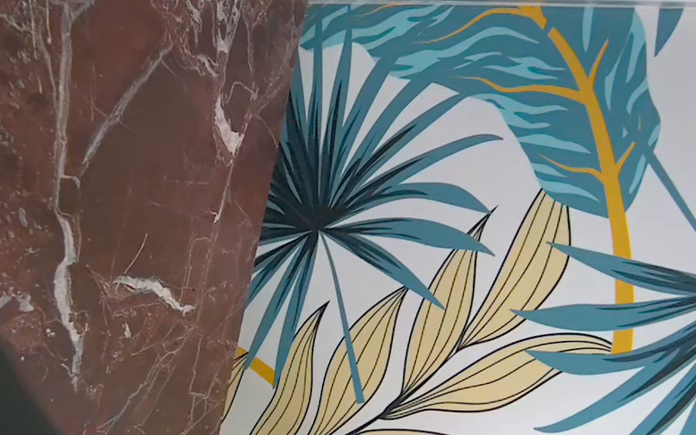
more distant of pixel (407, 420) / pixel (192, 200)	pixel (407, 420)
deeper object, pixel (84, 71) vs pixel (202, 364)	pixel (202, 364)
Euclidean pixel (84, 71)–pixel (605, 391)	21.3 inches
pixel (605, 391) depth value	22.5 inches
